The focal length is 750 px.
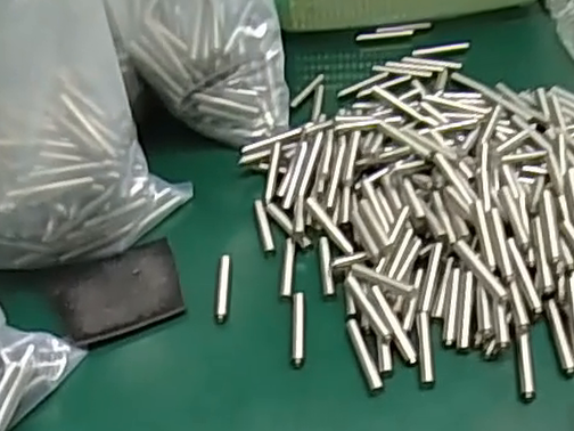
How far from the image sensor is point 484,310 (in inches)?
16.27

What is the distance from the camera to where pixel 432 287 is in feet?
1.429

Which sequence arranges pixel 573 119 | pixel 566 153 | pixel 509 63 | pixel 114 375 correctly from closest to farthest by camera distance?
pixel 114 375
pixel 566 153
pixel 573 119
pixel 509 63

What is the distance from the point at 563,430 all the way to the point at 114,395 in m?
0.236

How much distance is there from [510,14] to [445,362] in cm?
42.9

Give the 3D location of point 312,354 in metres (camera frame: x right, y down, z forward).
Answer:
(0.014, 0.077, 0.415)

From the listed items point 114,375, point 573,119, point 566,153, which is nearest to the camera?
point 114,375

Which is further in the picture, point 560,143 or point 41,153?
point 560,143

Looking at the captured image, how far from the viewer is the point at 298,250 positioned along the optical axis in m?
0.474

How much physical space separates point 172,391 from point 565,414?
0.675 ft

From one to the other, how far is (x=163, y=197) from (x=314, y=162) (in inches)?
4.16

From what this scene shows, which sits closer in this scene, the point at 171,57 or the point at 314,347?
the point at 314,347

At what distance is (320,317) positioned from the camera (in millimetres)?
433

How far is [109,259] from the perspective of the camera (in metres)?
0.483

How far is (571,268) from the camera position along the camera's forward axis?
1.395 ft

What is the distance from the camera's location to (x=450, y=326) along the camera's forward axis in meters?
0.415

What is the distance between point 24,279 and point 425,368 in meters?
0.250

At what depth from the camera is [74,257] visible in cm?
48.3

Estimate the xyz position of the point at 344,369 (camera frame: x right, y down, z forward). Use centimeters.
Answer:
(3.1, 8.3, 40.4)

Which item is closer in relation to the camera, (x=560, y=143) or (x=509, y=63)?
(x=560, y=143)

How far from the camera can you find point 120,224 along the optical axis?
0.473 m

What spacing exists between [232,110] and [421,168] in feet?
0.468

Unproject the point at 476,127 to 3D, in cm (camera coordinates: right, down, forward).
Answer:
(13.4, -6.2, 53.5)
